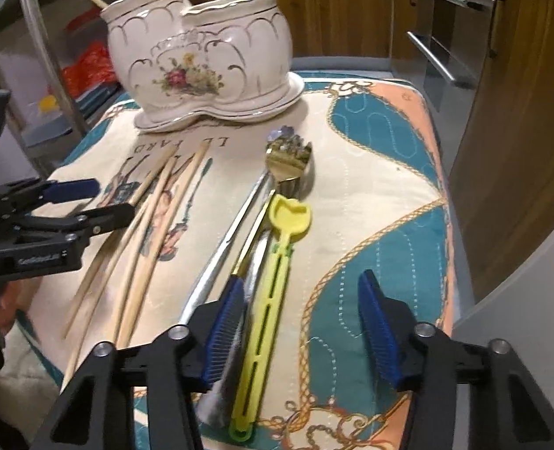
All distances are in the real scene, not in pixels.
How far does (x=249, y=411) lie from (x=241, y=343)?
3.5 cm

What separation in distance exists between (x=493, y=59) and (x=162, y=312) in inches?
25.28

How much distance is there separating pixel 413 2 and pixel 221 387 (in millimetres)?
1260

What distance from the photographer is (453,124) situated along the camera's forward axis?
22.71 inches

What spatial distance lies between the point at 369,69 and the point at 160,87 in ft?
5.16

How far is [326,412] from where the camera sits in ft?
0.32

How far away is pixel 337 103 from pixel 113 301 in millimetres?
255

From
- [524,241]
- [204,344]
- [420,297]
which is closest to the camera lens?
[204,344]

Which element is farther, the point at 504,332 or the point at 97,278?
the point at 504,332

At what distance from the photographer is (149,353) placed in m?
0.07

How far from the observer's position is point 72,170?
0.26m

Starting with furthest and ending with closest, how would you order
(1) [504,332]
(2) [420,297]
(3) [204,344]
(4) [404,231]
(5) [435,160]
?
(1) [504,332] > (5) [435,160] > (4) [404,231] > (2) [420,297] > (3) [204,344]

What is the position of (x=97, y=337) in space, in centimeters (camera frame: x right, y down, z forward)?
(-11.5, 7.2, 13.3)

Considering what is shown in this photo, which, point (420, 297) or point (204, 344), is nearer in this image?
point (204, 344)

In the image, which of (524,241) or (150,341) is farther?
(524,241)

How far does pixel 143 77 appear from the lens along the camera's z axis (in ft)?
0.62

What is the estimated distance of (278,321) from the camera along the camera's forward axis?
130 millimetres

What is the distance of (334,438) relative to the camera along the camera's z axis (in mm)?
90

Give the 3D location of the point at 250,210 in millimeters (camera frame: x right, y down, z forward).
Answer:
(-17, -10, 177)

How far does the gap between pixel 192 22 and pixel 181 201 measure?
0.14 meters

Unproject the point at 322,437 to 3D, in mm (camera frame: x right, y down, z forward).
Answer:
(17, 94, 91)

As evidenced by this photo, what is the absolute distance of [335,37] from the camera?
4.094ft

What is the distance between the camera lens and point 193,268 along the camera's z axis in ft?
0.51
